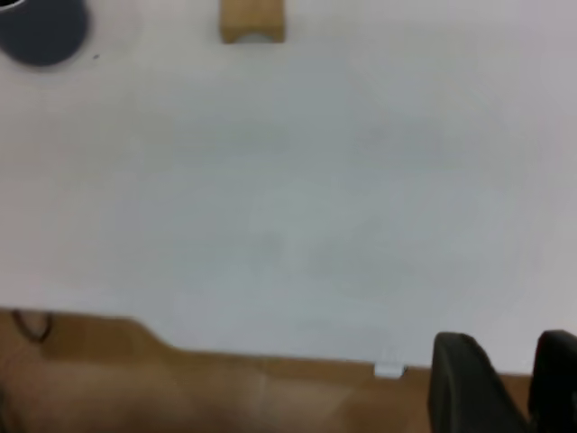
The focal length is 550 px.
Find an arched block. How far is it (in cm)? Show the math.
Position in the image: (252, 20)
Endpoints: (219, 21), (285, 21)
Span in pixels = 285 − 219 = 66 px
Real span ≈ 6.1 cm
Depth = focal length × real span ÷ span in pixels = 550 × 6.1 ÷ 66 = 50.8 cm
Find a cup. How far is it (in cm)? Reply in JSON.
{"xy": [44, 32], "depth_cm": 53.3}
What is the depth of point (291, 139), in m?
0.510
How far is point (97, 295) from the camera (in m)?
0.478
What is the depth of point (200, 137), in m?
0.515
